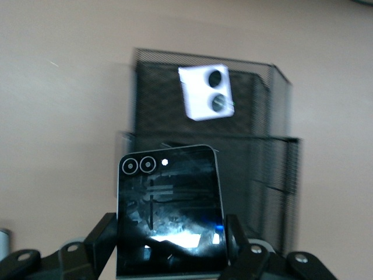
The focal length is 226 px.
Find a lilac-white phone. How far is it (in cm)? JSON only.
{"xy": [205, 92], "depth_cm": 36.9}
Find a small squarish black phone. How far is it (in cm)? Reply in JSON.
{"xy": [169, 204], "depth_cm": 15.3}
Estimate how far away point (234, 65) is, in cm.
46.6
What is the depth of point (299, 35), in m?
0.494
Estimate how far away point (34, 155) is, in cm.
40.0
